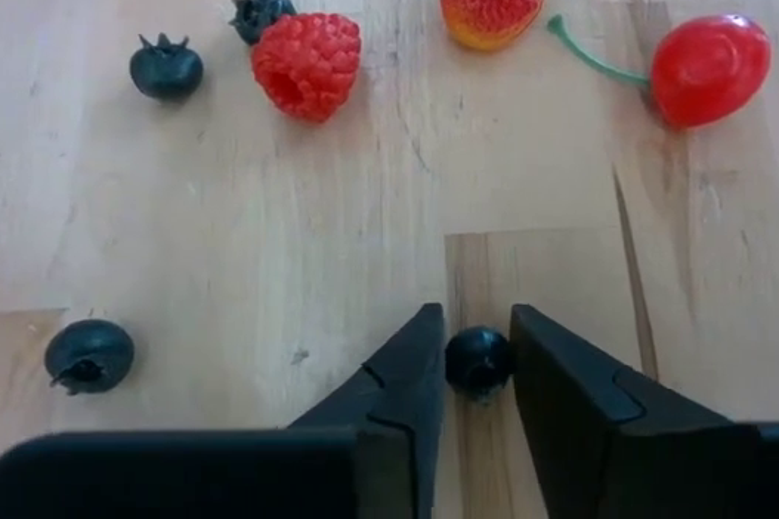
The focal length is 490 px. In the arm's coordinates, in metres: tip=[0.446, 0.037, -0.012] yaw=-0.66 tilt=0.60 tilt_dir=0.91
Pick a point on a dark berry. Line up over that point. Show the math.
Dark berry: pixel (478, 361)
Going straight down, the gripper lands at: (487, 333)
Gap right in the image ~ -0.003 m
Gap up in the image ~ -0.006 m
Image right, in the arm's axes = (cos(yaw), sin(yaw)) = (cos(-0.66), sin(-0.66)) = (0.790, -0.613)
Image up, in the arm's axes = (-sin(yaw), cos(yaw)) = (0.613, 0.790)
Move = gap right * image right + gap up * image up = -0.003 * (0.790, -0.613) + (-0.006) * (0.613, 0.790) = (-0.006, -0.003) m
New position = tip + move = (0.446, 0.037) + (-0.006, -0.003) = (0.440, 0.034) m
Distance to move = sqrt((-0.006)**2 + (-0.003)**2) = 0.007 m
Lined up before the move (within 0.02 m)? 0.007 < 0.02, so yes
